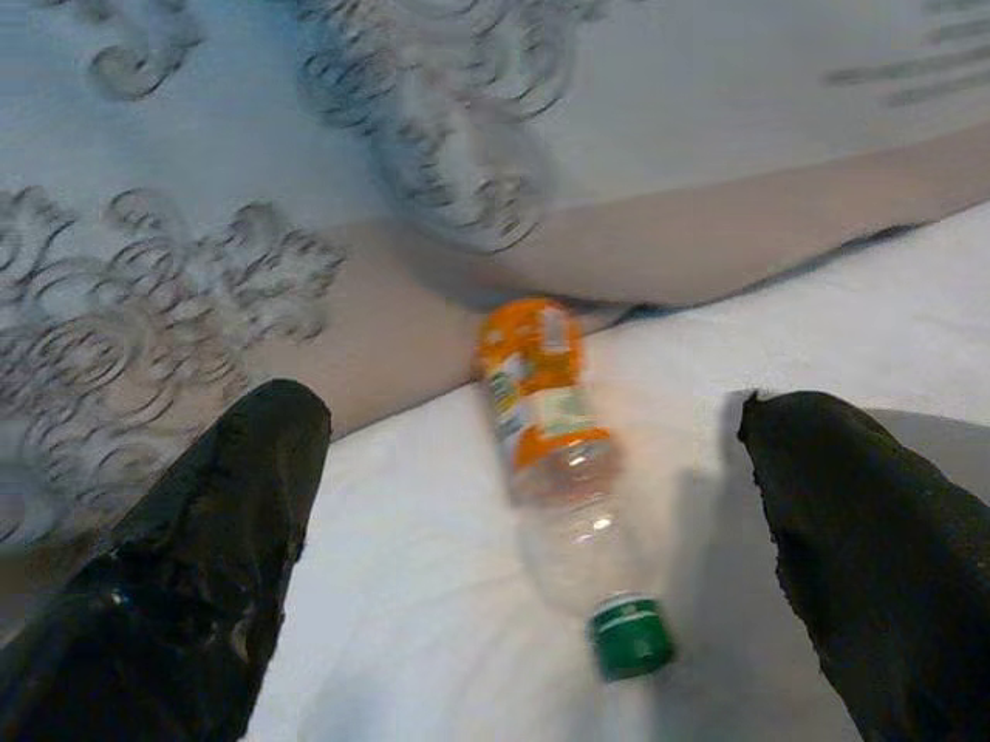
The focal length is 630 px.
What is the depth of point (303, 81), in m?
0.26
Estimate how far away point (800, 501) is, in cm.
8.5
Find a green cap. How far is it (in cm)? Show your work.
Location: (630, 637)
Opposite edges: (593, 649), (666, 624)
Span in the image = sqrt((666 - 593)^2 + (649 - 624)^2) = 77 px
True span ≈ 3.0 cm
Distance from the camera = focal length * true span / span in the image = 630 * 3.0 / 77 = 24.5 cm
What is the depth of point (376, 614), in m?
0.26
